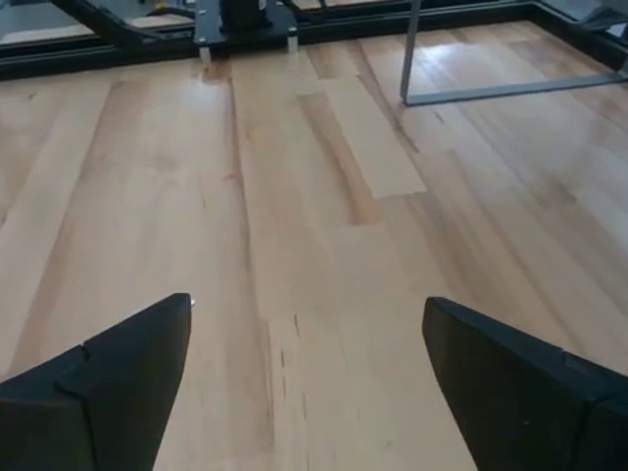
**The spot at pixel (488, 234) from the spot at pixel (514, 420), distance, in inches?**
around 9.2 in

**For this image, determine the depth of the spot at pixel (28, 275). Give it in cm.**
around 26.4 cm

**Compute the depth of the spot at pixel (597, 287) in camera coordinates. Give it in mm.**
around 261 mm

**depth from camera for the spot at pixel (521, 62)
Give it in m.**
around 0.482 m

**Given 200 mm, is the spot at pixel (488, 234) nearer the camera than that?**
no

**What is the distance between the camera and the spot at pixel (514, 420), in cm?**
around 7.6 cm

